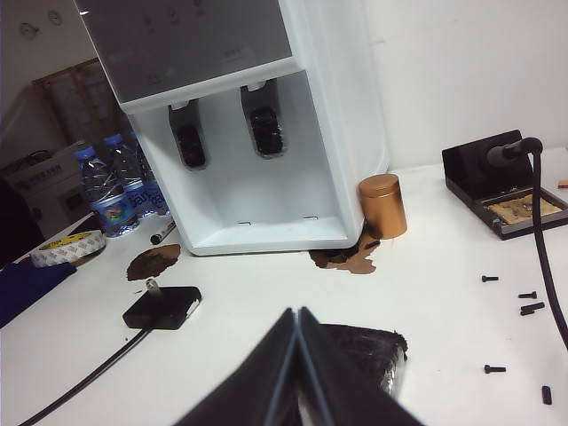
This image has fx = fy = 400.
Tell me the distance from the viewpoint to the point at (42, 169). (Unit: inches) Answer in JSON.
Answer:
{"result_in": 68.1}
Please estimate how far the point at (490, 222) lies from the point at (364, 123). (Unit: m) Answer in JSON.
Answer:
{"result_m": 0.186}
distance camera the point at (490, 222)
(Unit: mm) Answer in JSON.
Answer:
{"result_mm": 418}
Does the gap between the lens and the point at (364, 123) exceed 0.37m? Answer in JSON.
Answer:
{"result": true}
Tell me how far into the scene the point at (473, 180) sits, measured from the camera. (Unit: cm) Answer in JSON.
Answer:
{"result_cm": 46.0}
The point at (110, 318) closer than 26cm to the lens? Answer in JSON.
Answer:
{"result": false}
